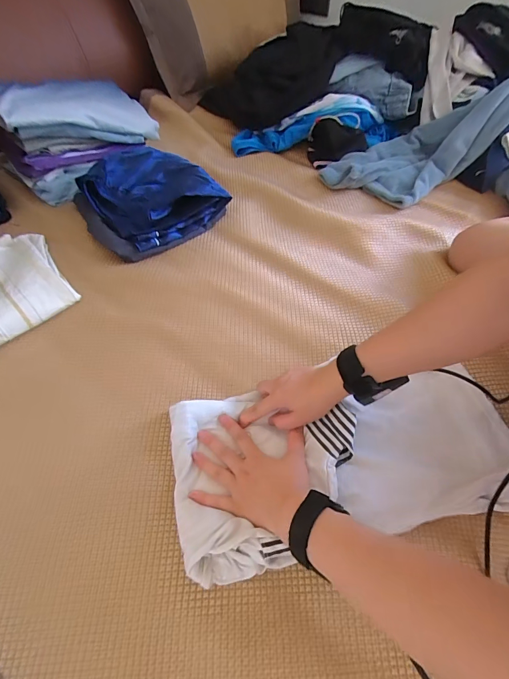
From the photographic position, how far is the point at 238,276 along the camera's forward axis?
24.47 inches

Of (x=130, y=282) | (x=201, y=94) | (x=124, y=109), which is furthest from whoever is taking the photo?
(x=201, y=94)

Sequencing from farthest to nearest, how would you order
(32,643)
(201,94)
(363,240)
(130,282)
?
(201,94)
(363,240)
(130,282)
(32,643)

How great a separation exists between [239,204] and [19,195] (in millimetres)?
500

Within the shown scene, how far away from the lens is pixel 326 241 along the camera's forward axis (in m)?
0.665

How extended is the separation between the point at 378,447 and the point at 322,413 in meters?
0.082

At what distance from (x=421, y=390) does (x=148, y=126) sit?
81.6 cm

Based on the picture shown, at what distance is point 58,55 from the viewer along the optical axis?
1.050 m

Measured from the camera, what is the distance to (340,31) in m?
0.874

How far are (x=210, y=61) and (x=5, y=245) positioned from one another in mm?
1589

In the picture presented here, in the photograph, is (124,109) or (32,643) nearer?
(32,643)

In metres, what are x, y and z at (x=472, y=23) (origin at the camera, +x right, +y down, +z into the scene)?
(0.539, -0.783, 0.841)

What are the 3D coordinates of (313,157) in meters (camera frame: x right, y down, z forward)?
(0.161, -0.497, 0.926)

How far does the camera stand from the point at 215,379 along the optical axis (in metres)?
0.502

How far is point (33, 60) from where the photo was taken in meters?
1.067

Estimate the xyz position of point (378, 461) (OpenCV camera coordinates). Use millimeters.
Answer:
(150, 149, 413)

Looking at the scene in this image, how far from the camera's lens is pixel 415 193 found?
2.428 feet

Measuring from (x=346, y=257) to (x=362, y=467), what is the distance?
0.393 meters

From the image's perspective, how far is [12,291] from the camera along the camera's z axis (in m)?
0.537

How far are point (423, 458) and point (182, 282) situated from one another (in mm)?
457

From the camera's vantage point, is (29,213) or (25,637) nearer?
(25,637)

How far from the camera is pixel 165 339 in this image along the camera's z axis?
1.753ft

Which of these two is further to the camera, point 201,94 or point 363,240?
point 201,94
